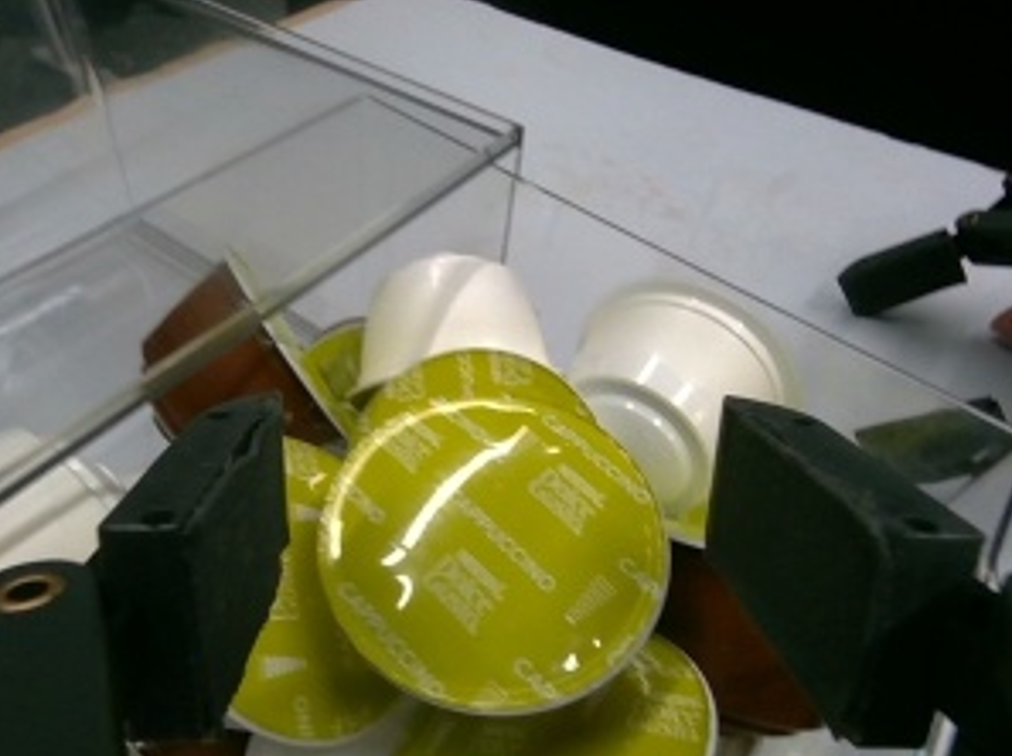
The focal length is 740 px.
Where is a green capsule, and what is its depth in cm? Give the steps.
Position in the image: (488, 549)
Opposite edges: (494, 400), (494, 713)
Size in the image = 713 − 400 = 313 px
Physical size ≈ 4.6 cm
Distance = focal length × physical size ÷ size in the image = 740 × 4.6 ÷ 313 = 10.9 cm
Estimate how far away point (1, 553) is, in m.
0.116
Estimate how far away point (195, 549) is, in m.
0.066
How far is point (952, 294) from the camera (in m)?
0.334
